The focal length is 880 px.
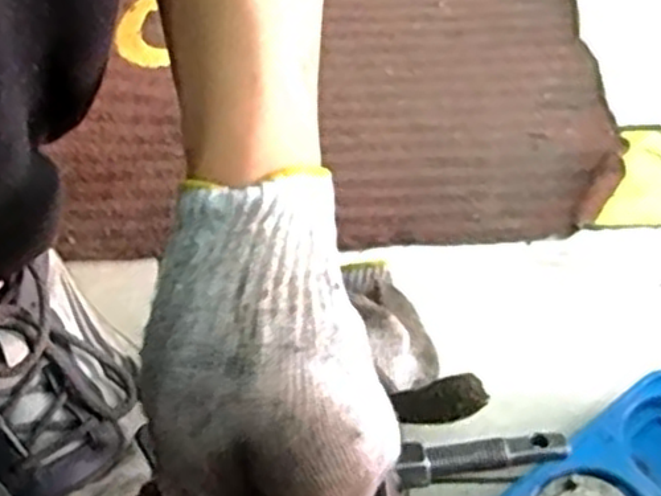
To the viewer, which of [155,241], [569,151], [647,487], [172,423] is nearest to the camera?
[172,423]

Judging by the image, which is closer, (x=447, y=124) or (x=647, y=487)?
(x=647, y=487)

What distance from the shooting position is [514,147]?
1.878 ft

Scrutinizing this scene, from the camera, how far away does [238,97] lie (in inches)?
10.50

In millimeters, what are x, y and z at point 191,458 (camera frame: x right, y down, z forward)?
(-40, 60, 246)

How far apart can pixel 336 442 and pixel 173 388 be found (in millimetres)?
49

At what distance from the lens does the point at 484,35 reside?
2.064 feet

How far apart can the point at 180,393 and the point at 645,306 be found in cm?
35.2

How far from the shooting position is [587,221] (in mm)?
540

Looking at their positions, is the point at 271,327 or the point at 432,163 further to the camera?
the point at 432,163

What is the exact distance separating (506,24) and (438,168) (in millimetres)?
141

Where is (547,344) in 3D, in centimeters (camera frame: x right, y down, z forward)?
(12.1, 5.5, 51.1)

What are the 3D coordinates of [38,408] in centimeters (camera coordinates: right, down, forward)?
(-13.1, 7.2, 37.9)

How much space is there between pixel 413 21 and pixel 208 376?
1.439 feet

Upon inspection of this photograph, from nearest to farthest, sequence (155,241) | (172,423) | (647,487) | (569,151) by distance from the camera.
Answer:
(172,423) < (647,487) < (155,241) < (569,151)

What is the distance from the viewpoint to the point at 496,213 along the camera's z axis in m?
0.543

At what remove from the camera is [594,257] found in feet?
1.755

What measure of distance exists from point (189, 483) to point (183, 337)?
4.2cm

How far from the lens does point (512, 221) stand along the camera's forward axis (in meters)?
0.541

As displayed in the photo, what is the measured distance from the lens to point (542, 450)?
1.378ft

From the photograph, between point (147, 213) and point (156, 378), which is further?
point (147, 213)

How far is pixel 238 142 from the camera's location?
266 millimetres

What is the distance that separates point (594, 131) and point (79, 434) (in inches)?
14.75
